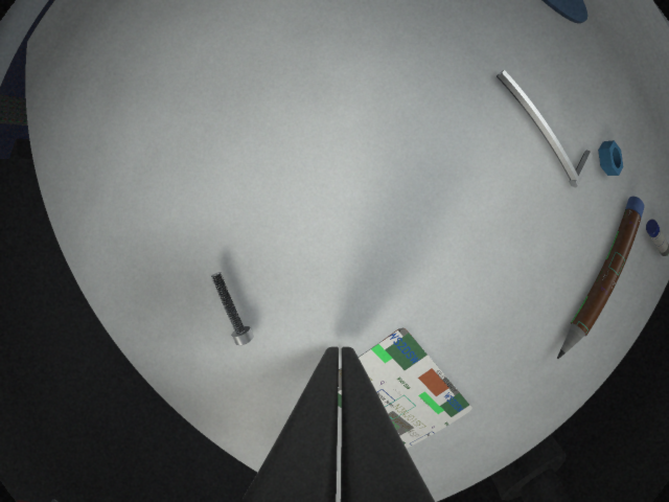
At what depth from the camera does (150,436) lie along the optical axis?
21.9 centimetres

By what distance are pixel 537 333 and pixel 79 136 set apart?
0.304 meters

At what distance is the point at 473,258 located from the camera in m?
0.100

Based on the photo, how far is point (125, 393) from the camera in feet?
0.766

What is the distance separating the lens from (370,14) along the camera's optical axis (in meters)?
0.078

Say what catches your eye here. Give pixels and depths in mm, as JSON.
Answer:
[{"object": "marker", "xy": [605, 275], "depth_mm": 91}, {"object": "hex key", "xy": [547, 132], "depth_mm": 82}, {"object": "card", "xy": [411, 387], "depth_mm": 114}, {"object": "nut", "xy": [603, 159], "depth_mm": 82}, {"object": "bolt", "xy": [239, 332], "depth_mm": 101}]

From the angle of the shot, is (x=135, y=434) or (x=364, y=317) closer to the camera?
(x=364, y=317)

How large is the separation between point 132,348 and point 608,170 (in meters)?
0.319

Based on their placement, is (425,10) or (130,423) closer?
(425,10)

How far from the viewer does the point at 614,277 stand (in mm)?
86

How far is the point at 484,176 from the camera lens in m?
0.093

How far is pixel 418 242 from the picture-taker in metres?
0.099

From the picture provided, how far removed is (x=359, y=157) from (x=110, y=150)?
132 mm

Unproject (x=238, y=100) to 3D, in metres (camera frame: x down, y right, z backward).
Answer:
(-0.063, -0.040, -0.088)

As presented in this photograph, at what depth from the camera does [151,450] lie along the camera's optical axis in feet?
0.669

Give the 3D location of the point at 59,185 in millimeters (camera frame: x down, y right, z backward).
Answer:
(-45, -189, -94)

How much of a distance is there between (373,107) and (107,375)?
1.422ft
